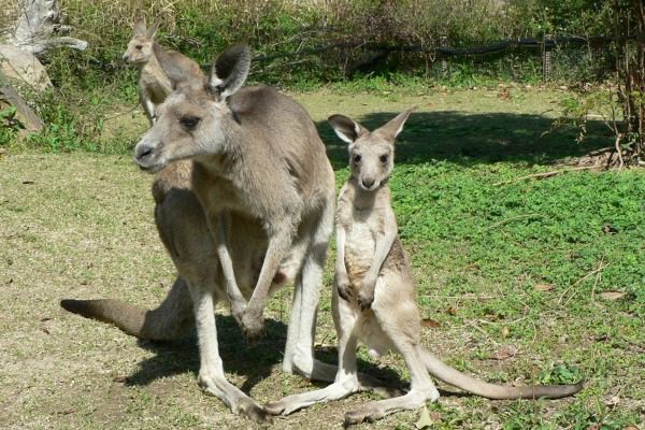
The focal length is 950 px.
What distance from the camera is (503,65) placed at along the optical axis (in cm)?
1448

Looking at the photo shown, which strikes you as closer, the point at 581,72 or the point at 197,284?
the point at 197,284

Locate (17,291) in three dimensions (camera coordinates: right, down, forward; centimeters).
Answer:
(-187, 47, 586)

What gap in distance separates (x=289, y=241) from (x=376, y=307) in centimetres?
51

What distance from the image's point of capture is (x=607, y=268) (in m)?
5.48

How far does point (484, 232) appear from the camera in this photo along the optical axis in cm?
645

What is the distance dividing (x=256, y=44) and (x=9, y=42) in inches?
164

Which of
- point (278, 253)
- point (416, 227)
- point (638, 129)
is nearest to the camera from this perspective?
point (278, 253)

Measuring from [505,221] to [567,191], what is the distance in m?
0.67

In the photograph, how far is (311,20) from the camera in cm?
1572

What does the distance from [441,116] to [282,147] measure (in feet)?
25.8

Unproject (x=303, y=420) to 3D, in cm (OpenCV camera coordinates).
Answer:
(-8, 88, 408)

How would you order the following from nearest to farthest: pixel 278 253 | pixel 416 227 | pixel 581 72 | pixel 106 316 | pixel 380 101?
pixel 278 253
pixel 106 316
pixel 416 227
pixel 581 72
pixel 380 101

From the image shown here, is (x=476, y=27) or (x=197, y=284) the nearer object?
(x=197, y=284)

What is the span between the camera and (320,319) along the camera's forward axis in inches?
213

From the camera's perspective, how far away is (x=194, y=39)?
1479 cm

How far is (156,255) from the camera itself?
260 inches

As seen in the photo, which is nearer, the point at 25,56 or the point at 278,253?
the point at 278,253

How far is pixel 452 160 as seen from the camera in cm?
884

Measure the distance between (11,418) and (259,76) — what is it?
1099cm

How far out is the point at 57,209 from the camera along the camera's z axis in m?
7.57

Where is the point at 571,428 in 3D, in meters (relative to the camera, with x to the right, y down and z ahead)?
(0.97, 0.83, 3.73)

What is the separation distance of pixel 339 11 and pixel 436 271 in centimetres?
1020
